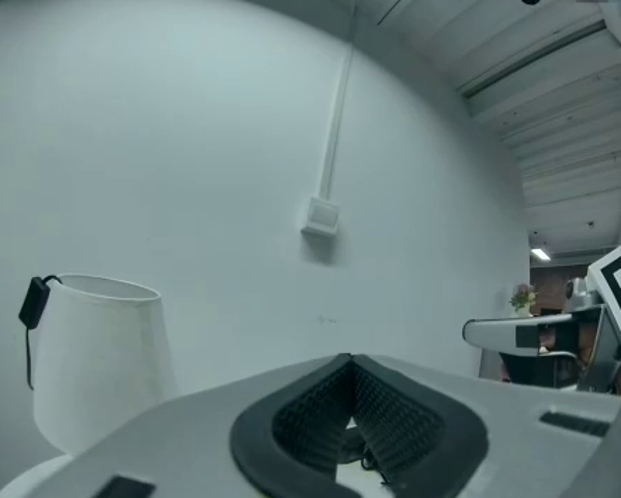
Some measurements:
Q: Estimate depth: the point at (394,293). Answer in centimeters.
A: It's about 65.4cm away.
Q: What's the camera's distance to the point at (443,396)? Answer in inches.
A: Maybe 2.2in.
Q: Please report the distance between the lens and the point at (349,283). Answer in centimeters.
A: About 59.9cm.
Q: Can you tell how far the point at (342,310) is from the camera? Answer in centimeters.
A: It's 58.2cm away.
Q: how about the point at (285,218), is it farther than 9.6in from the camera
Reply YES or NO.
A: YES.
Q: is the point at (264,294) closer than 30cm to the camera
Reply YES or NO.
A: NO.
